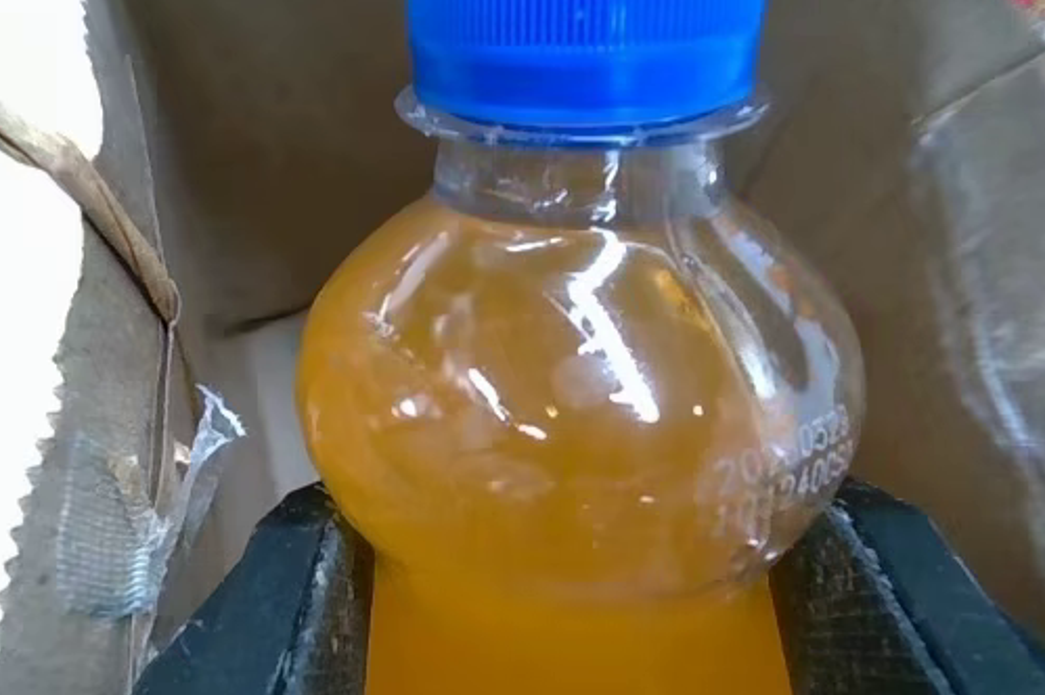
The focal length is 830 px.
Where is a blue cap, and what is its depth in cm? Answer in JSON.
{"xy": [549, 17], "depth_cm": 6.1}
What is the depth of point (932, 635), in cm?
6.4
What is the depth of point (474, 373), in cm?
7.2
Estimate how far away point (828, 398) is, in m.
0.075
